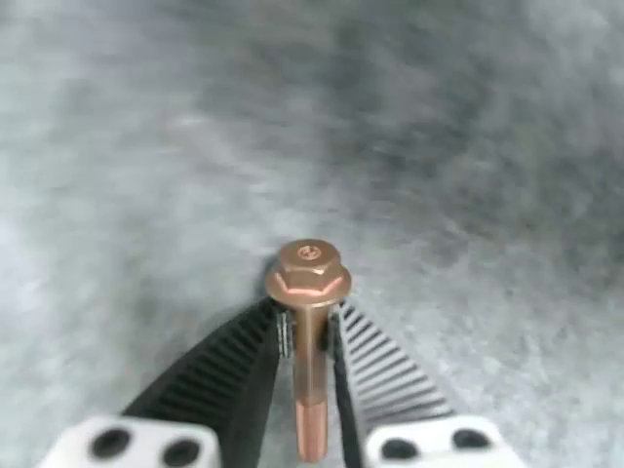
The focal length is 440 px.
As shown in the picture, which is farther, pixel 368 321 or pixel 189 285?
pixel 189 285

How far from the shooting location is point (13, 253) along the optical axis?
149mm

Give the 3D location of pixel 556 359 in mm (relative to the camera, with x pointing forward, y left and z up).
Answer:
(129, -71, -36)

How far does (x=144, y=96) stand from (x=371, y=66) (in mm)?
63

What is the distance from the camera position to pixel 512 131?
0.363 feet

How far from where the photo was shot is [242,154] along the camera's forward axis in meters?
0.12

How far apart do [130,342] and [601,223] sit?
149mm

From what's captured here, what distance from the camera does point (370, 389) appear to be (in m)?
0.09

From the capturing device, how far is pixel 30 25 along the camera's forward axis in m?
0.12

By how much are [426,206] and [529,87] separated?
38 mm

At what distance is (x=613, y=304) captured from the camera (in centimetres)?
12.1

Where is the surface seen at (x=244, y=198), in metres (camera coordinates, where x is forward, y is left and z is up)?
(0.128, 0.020, 0.011)

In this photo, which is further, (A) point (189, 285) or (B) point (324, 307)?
(A) point (189, 285)

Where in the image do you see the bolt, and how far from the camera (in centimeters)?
(309, 283), 11.4 centimeters

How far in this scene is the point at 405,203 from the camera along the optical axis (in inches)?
4.77

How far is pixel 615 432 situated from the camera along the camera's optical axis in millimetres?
132

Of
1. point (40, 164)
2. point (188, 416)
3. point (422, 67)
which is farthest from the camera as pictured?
point (40, 164)
